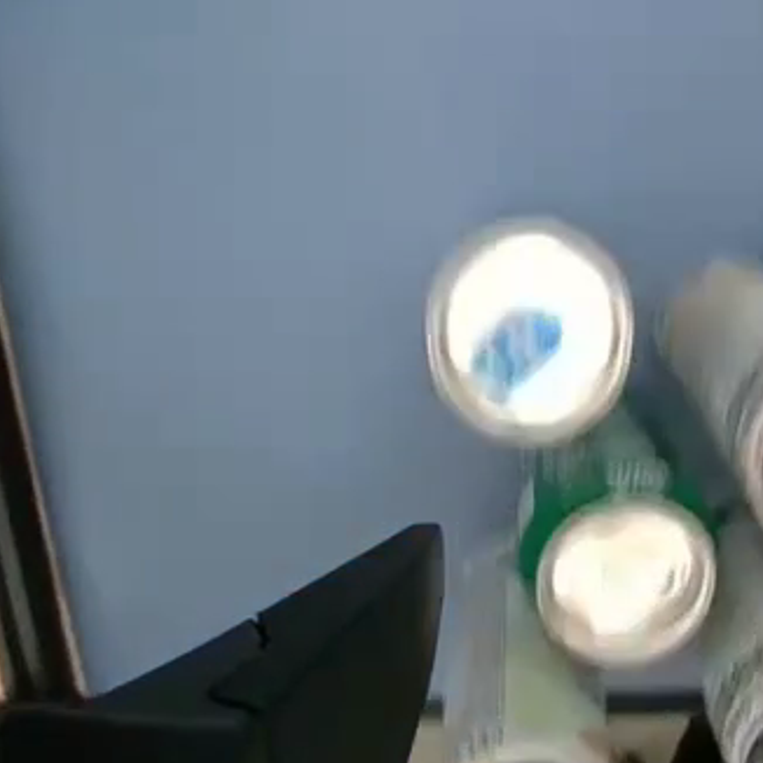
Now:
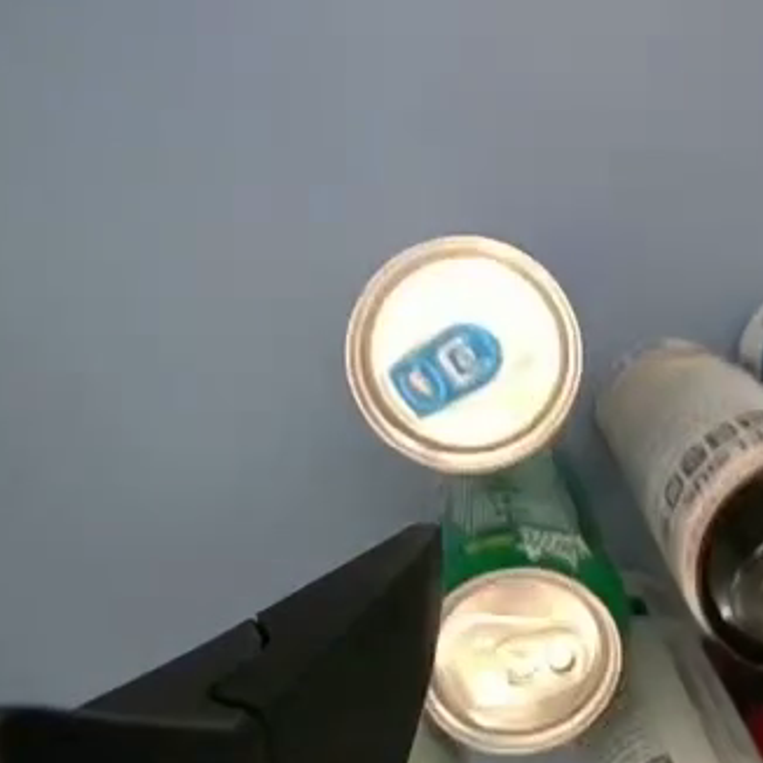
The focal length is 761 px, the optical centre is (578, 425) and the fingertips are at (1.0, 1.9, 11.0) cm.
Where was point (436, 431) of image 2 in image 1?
[515, 411]
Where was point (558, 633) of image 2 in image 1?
[654, 553]
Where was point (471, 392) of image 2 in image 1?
[539, 368]
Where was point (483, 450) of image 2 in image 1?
[557, 423]
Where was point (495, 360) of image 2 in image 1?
[556, 337]
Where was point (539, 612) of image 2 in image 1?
[635, 536]
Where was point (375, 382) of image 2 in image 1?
[455, 372]
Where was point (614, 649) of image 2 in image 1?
[707, 558]
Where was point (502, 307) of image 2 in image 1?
[554, 288]
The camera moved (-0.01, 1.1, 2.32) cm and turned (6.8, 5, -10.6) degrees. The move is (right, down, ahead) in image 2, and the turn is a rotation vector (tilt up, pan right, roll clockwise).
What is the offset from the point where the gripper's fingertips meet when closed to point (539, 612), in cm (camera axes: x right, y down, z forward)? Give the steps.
Match in image 1: (635, 536)
Lens distortion: small
Without the rotation = (635, 536) rotated by (-6.8, -5, 10.6) degrees = (539, 632)
Disparity in y = 632 - 612 = 20 px
Pixels from centre = 632 - 425 = 207 px
Depth = (focal length * move down - pixels from centre * move ahead) / disparity = (761 * 1.1 - 207 * 2.32) / 20 = (837.1 - 480.24) / 20 = 356.86 / 20 = 17.8 cm
Right of the camera = (x - centre x) * depth / focal length = (539 - 578) * 17.8 / 761 = -0.9 cm
Down from the camera = (y - centre y) * depth / focal length = (612 - 425) * 17.8 / 761 = 4.4 cm
From the fingertips = (right, down, depth) - fingertips = (-0.9, 4.4, 17.8) - (1.0, 1.9, 11.0) = (-1.9, 2.5, 6.8) cm
If I closed now, would that point be between the fingertips? no
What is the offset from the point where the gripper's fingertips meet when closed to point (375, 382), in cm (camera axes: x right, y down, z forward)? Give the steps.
Match in image 1: (455, 372)
Lens distortion: small
Without the rotation = (455, 372) rotated by (-6.8, -5, 10.6) degrees = (390, 434)
Disparity in y = 434 - 382 = 52 px
Pixels from centre = 434 - 425 = 9 px
Depth = (focal length * move down - pixels from centre * move ahead) / disparity = (761 * 1.1 - 9 * 2.32) / 52 = (837.1 - 20.88) / 52 = 816.22 / 52 = 15.7 cm
Right of the camera = (x - centre x) * depth / focal length = (375 - 578) * 15.7 / 761 = -4.2 cm
Down from the camera = (y - centre y) * depth / focal length = (382 - 425) * 15.7 / 761 = -0.9 cm
From the fingertips = (right, down, depth) - fingertips = (-4.2, -0.9, 15.7) - (1.0, 1.9, 11.0) = (-5.2, -2.8, 4.7) cm
If I closed now, would that point be between the fingertips? no
